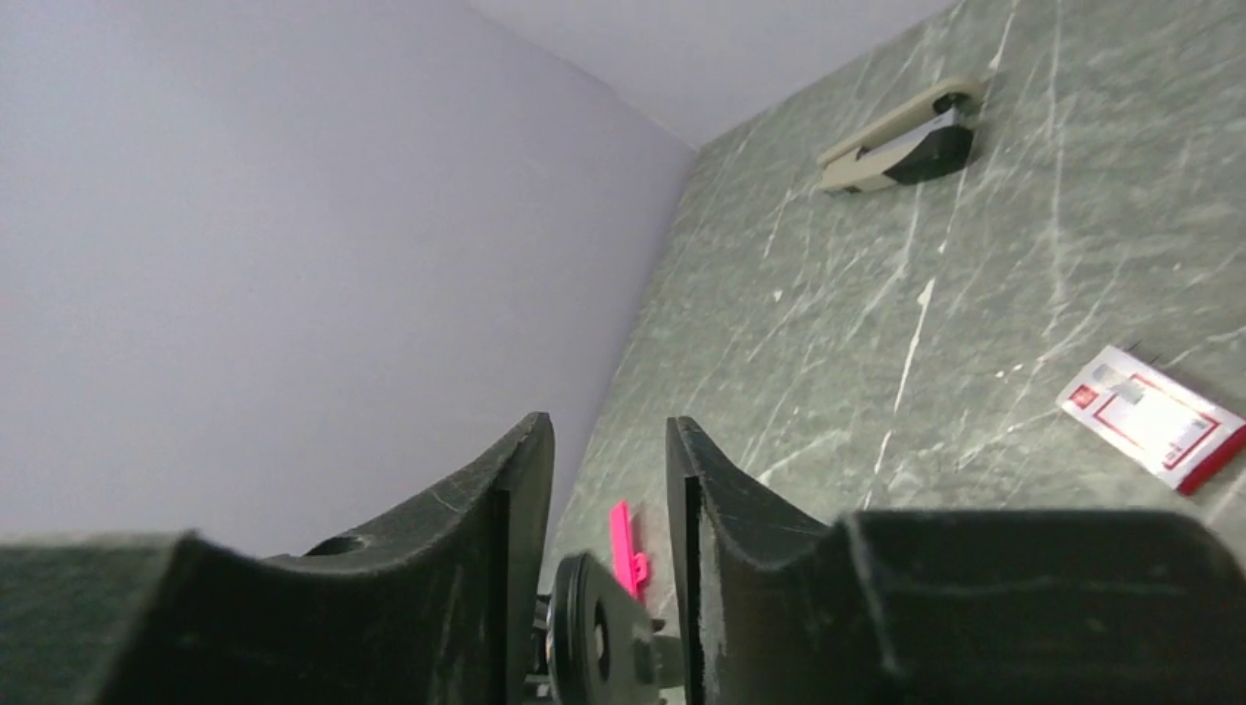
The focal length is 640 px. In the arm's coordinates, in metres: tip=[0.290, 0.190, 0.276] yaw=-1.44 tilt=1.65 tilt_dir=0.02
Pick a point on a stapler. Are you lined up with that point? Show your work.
Stapler: pixel (910, 147)
Where the gripper would land if lowered straight down: (1190, 679)
Offset right in the picture ≈ 0.038 m (measured parallel to the ground, though from here the point appears left of the landing spot)
Offset up in the picture ≈ 0.360 m
Picture right, in the arm's axes = (cos(yaw), sin(yaw)) = (cos(-1.44), sin(-1.44)) = (0.130, -0.991)
Picture up, in the arm's axes = (-sin(yaw), cos(yaw)) = (0.991, 0.130)
Move = offset right · picture right + offset up · picture up = 0.038 · (0.130, -0.991) + 0.360 · (0.991, 0.130) = (0.362, 0.009) m
New position = tip + move = (0.290, 0.190) + (0.362, 0.009) = (0.652, 0.199) m
Distance to move = √(0.362² + 0.009²) = 0.362 m
Lined up (within 0.02 m)? 0.362 ≥ 0.02, so no
